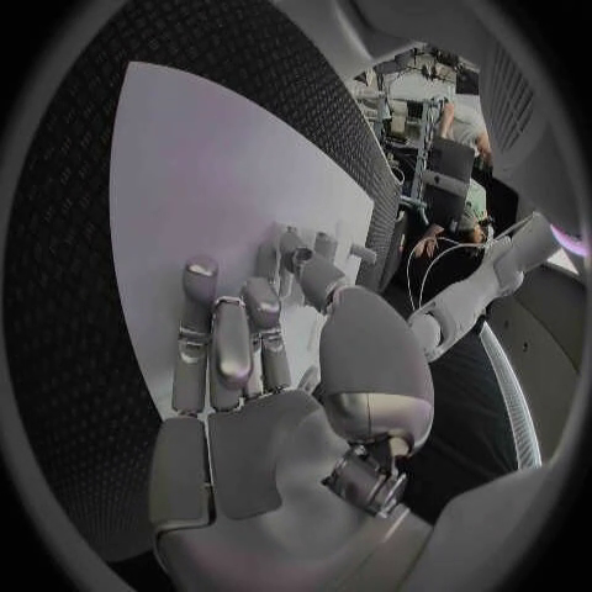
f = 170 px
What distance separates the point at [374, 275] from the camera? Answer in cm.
51.9 centimetres
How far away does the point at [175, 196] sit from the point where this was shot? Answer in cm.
6.9 centimetres
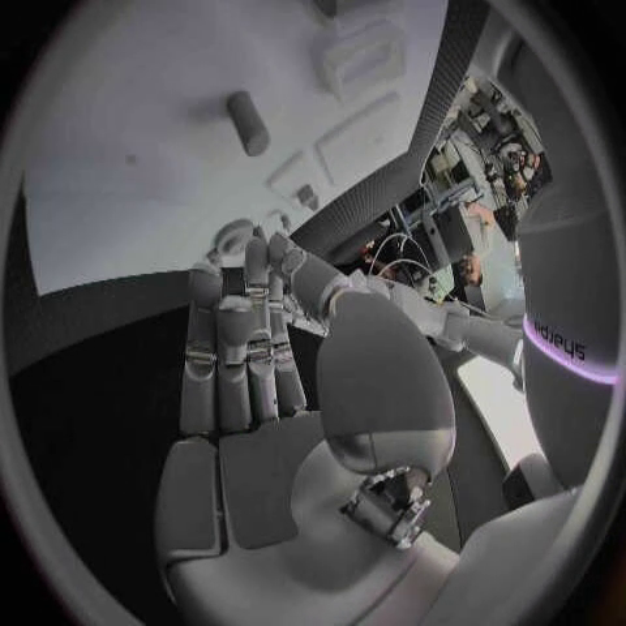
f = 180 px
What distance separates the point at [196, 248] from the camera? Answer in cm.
20.1 centimetres
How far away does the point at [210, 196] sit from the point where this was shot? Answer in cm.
14.2 centimetres
